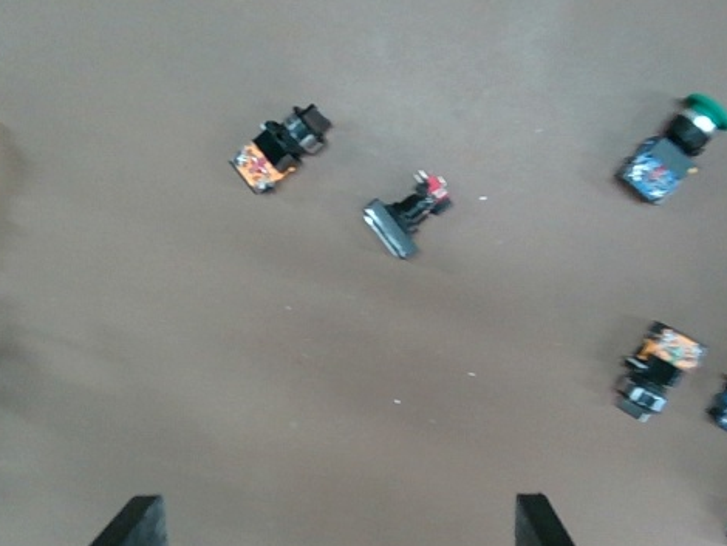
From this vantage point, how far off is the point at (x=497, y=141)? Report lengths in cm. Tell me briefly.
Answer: Maybe 45.8 cm.
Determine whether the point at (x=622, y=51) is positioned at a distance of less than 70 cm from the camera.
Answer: Yes.
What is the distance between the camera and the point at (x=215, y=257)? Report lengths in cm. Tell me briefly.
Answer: Close to 49.6 cm.
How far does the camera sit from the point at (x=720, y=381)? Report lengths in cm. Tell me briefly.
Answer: Around 47.2 cm.
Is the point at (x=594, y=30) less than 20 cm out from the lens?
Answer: No.
